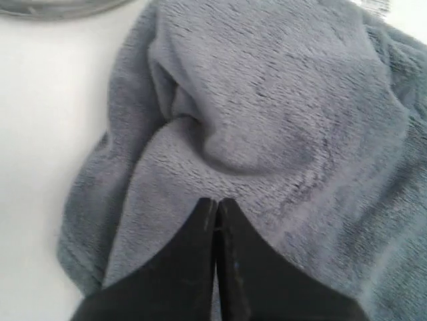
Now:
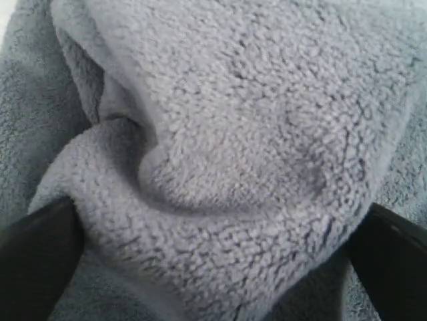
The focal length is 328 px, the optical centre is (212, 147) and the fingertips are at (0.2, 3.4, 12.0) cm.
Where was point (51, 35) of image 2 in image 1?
[144, 62]
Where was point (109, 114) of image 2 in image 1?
[178, 114]
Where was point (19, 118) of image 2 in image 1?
[126, 114]
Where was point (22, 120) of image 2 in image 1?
[127, 115]
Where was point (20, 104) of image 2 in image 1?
[126, 106]
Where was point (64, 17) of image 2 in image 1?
[161, 56]
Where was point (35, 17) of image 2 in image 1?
[135, 51]
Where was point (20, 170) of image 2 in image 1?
[129, 145]
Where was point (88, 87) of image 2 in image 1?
[165, 96]
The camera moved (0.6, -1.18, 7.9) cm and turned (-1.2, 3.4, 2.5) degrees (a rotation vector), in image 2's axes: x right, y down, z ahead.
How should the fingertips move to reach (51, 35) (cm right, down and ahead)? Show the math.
In image 1: (144, 62)
Lens distortion: small
With the camera's turn undone = (144, 62) rotated by (1.2, -3.4, -2.5) degrees = (119, 57)
Disparity in x = 119 - 51 = 68 px
Pixels from centre = 119 - 212 = -93 px
Depth = (focal length · move right - pixels from centre · move ahead) / disparity = (328 · 0.6 - (-93) · 7.9) / 68 = (196.8 - (-734.7)) / 68 = 931.5 / 68 = 13.7 cm
Right of the camera = (x - centre x) · depth / focal length = (51 - 212) · 13.7 / 328 = -6.7 cm
Down from the camera = (y - centre y) · depth / focal length = (35 - 147) · 13.7 / 328 = -4.7 cm
From the fingertips = (right, down, depth) - fingertips = (-6.7, -4.7, 13.7) - (0.2, 3.4, 12.0) = (-6.9, -8.1, 1.7) cm
Is that point where the fingertips would close? no
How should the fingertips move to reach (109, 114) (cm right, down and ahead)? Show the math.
In image 1: (178, 114)
Lens distortion: small
With the camera's turn undone = (178, 114) rotated by (1.2, -3.4, -2.5) degrees = (157, 109)
Disparity in x = 157 - 109 = 48 px
Pixels from centre = 157 - 212 = -55 px
Depth = (focal length · move right - pixels from centre · move ahead) / disparity = (328 · 0.6 - (-55) · 7.9) / 48 = (196.8 - (-434.5)) / 48 = 631.3 / 48 = 13.2 cm
Right of the camera = (x - centre x) · depth / focal length = (109 - 212) · 13.2 / 328 = -4.1 cm
Down from the camera = (y - centre y) · depth / focal length = (114 - 147) · 13.2 / 328 = -1.3 cm
From the fingertips = (right, down, depth) - fingertips = (-4.1, -1.3, 13.2) - (0.2, 3.4, 12.0) = (-4.3, -4.7, 1.2) cm
Is that point where the fingertips would close? no
